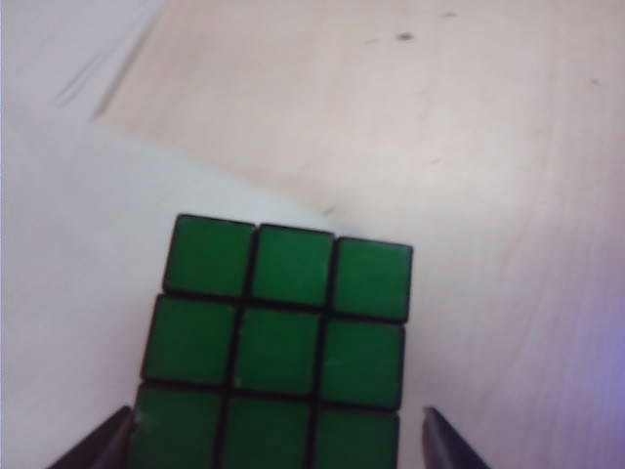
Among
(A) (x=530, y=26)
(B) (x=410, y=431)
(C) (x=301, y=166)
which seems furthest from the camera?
(A) (x=530, y=26)

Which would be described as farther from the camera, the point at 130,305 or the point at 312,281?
the point at 130,305

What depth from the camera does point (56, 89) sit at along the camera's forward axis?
6.68 inches

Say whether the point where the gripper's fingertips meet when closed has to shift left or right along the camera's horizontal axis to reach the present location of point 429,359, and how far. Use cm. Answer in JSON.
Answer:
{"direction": "right", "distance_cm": 4.8}

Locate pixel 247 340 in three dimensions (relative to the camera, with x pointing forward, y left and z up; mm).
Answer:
(99, 16, -23)

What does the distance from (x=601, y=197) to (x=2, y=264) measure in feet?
0.746

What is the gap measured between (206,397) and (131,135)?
0.371ft

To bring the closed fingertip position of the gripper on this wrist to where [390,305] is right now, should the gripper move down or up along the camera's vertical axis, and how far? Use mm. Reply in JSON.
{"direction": "up", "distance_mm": 22}

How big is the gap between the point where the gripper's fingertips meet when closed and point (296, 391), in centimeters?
0.6

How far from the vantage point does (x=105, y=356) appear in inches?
5.83

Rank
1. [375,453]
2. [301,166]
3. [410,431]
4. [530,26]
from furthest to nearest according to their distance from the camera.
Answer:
[530,26], [301,166], [410,431], [375,453]

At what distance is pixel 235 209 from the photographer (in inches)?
6.52

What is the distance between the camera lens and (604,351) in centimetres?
16.6

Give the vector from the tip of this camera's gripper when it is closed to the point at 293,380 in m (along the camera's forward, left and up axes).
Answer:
(0.002, -0.003, 0.006)

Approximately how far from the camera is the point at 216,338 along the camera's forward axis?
9.9cm

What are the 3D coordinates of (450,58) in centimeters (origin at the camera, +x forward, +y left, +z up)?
(19.3, -5.6, 7.7)

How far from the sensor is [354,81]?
0.185 m

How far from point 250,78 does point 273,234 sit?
10.0 cm

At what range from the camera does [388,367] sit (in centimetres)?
10.0

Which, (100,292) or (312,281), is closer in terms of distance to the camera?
(312,281)

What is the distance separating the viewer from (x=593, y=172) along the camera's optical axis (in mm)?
186

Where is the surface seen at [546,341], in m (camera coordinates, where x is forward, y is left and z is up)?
(0.165, -0.083, -0.039)

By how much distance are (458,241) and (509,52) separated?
92 millimetres

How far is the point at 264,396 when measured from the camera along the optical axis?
0.096 meters

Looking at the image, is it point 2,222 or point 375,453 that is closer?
point 375,453

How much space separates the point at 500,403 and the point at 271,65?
0.511 feet

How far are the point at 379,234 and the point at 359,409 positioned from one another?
8.3 cm
